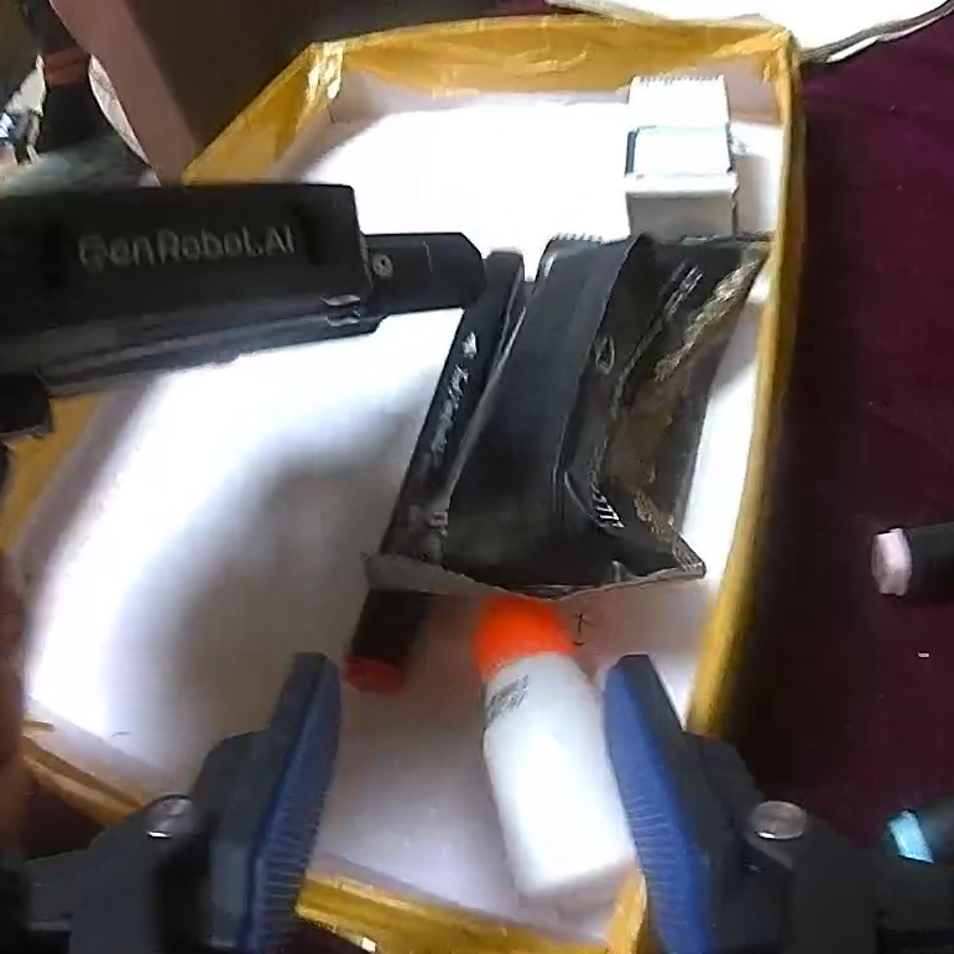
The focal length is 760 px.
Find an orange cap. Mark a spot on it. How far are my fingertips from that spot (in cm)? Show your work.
Where the fingertips would meet: pixel (474, 682), depth: about 12.9 cm
Orange cap: pixel (522, 632), depth: about 15.0 cm
Ahead = object depth - fingertip depth = 15.0 - 12.9 = 2.1 cm
Right of the fingertips: about 1.0 cm
Down from the fingertips: about -0.5 cm
Distance = sqrt(ahead^2 + right^2 + down^2) = sqrt(2.1^2 + 1.0^2 + (-0.5)^2) = 2.4 cm
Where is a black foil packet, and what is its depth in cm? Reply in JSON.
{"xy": [603, 413], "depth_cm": 16.0}
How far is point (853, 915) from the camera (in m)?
0.06
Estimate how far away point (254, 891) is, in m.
0.07
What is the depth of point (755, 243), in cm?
19.8
